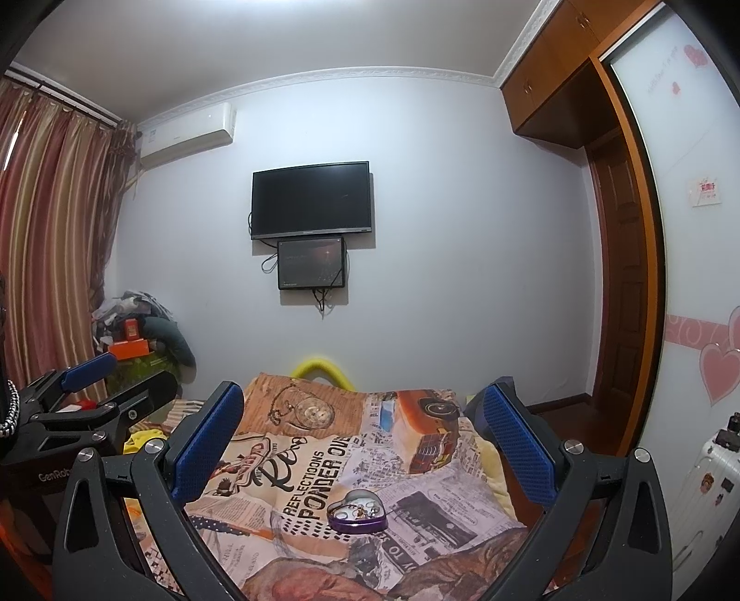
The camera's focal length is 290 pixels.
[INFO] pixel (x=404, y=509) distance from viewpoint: 0.42 metres
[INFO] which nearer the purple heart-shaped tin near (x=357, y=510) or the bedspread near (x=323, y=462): The purple heart-shaped tin
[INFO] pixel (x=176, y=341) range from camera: 1.58 metres
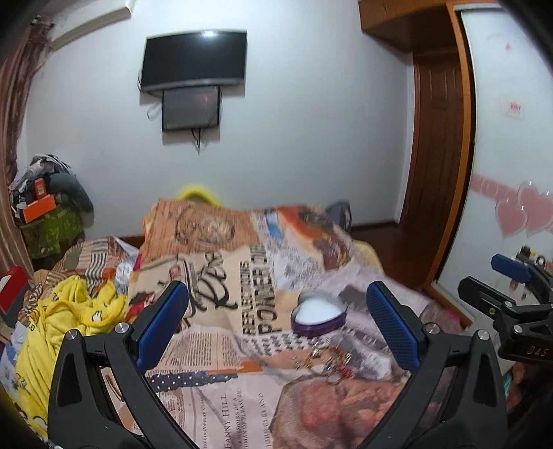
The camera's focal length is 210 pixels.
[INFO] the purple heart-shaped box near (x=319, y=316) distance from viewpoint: 0.35 metres
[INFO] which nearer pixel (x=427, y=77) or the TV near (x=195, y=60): The TV near (x=195, y=60)
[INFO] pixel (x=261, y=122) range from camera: 1.41 metres
